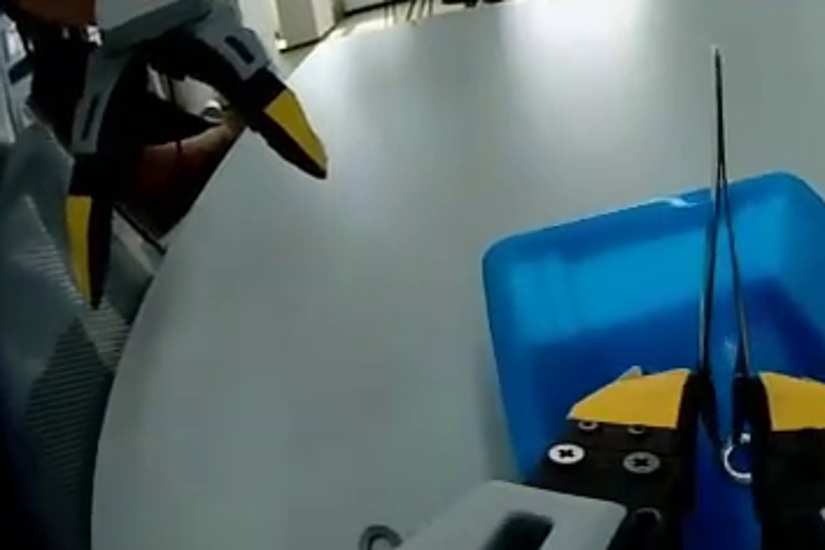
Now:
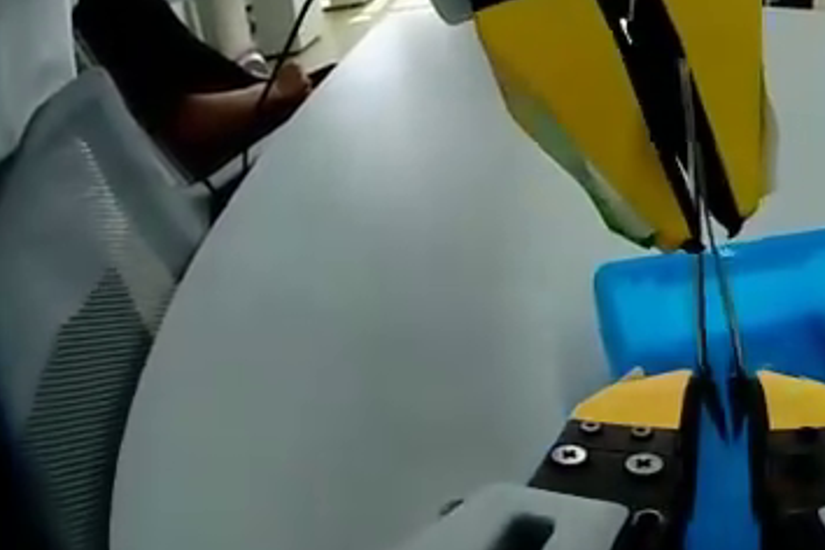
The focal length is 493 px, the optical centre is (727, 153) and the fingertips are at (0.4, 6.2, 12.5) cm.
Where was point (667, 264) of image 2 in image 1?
[575, 235]
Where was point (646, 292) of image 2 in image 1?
[550, 269]
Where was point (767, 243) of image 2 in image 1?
[688, 200]
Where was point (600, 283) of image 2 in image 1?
[490, 261]
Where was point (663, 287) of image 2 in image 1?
[572, 263]
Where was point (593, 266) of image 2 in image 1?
[486, 246]
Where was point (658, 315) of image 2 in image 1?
[573, 296]
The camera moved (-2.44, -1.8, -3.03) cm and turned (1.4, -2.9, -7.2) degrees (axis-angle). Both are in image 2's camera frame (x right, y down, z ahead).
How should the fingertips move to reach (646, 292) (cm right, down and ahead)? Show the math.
Same point in image 1: (550, 269)
Lens distortion: too large to triangulate
Depth ≈ 19.1 cm
Right of the camera ≈ -3.3 cm
Down from the camera ≈ 5.6 cm
Offset = (right, down, depth) - fingertips = (-3.3, 5.6, 19.1) - (0.4, 6.2, 12.5) = (-3.7, -0.6, 6.6) cm
Between the fingers? no
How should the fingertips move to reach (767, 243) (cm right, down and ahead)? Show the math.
Same point in image 1: (688, 200)
Lens distortion: small
Without the rotation = (688, 200) rotated by (-1.4, 2.9, 7.2) degrees = (707, 208)
Shift in x = 707 - 767 = -60 px
Pixels from centre = 707 - 727 = -20 px
Depth = (focal length · move right - pixels from centre · move ahead) / shift = (493 · (-2.44) - (-20) · (-3.03)) / (-60) = (-1202.92 - 60.6) / (-60) = -1263.52 / (-60) = 21.1 cm
Right of the camera = (x - centre x) · depth / focal length = (767 - 727) · 21.1 / 493 = 1.7 cm
Down from the camera = (y - centre y) · depth / focal length = (243 - 153) · 21.1 / 493 = 3.9 cm
Offset = (right, down, depth) - fingertips = (1.7, 3.9, 21.1) - (0.4, 6.2, 12.5) = (1.3, -2.3, 8.6) cm
Between the fingers? no
